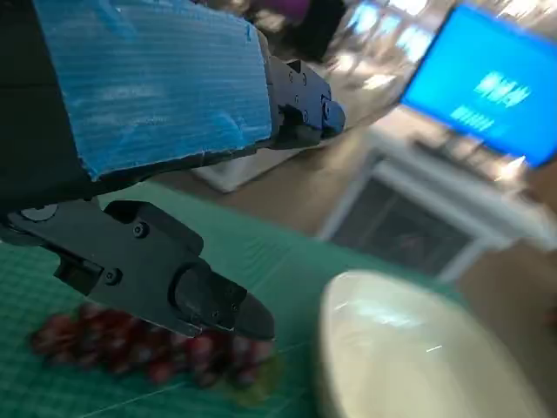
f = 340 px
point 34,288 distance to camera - 26.6cm
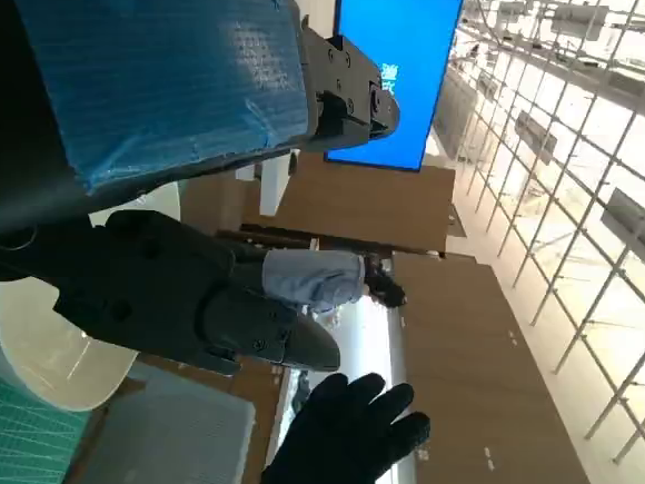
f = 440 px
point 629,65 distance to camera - 334.3cm
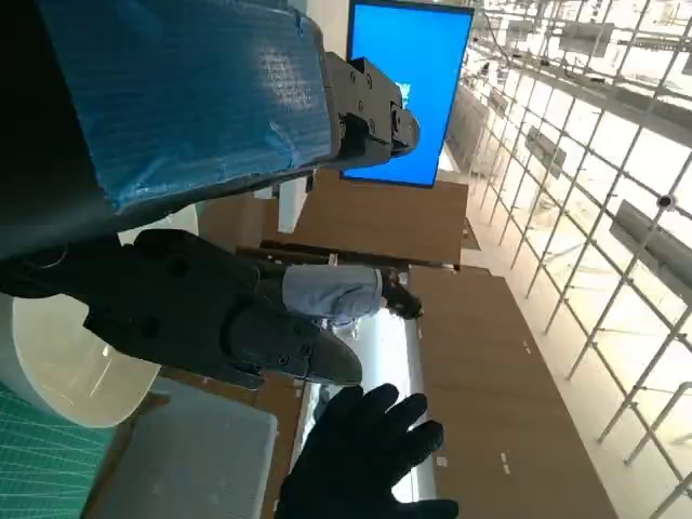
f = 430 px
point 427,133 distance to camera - 124.8cm
